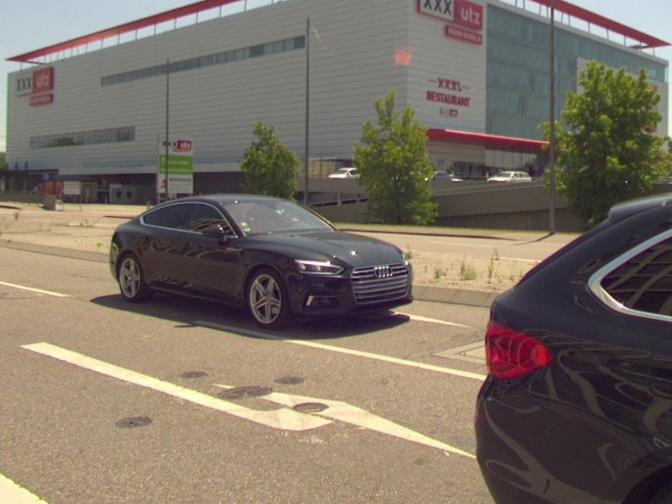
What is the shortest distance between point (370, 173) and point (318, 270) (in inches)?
1398

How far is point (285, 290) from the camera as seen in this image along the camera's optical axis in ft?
25.1

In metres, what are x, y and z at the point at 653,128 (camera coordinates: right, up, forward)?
(14.12, 5.29, 32.17)

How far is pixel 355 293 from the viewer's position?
302 inches

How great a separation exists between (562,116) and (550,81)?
4.84 m

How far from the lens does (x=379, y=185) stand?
4466 centimetres

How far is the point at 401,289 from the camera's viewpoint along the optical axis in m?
7.97

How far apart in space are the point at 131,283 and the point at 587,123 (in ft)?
89.5

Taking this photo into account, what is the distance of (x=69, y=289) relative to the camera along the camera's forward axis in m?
11.5

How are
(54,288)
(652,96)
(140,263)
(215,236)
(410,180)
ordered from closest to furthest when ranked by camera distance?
1. (215,236)
2. (140,263)
3. (54,288)
4. (652,96)
5. (410,180)

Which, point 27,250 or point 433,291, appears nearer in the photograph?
point 433,291

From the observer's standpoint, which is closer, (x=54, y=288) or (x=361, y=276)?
(x=361, y=276)

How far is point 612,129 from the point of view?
3239 cm

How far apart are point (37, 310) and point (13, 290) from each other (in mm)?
2272

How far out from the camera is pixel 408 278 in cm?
814

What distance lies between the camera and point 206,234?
8.38 metres

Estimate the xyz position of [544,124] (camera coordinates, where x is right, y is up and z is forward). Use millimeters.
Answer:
(10127, 5992, 35326)

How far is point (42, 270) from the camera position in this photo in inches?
578

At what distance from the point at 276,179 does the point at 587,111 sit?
942 inches

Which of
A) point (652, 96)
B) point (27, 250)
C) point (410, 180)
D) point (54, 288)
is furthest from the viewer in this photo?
point (410, 180)

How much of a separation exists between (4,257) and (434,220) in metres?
28.5

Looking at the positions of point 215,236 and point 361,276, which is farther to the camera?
point 215,236

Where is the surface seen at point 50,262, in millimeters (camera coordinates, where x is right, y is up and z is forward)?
(-6133, -185, 16472)
